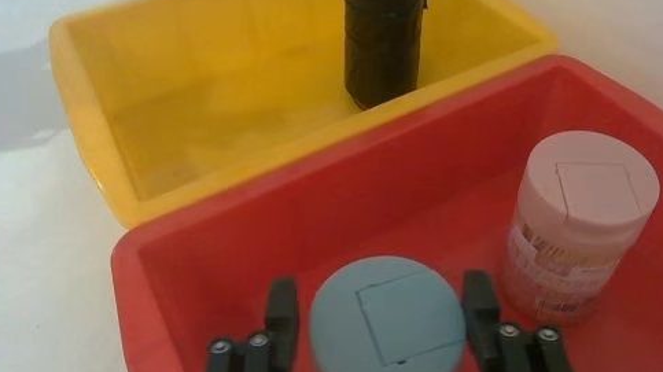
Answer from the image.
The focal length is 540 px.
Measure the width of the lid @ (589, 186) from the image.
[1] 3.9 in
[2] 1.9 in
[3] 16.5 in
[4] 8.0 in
[2] 1.9 in
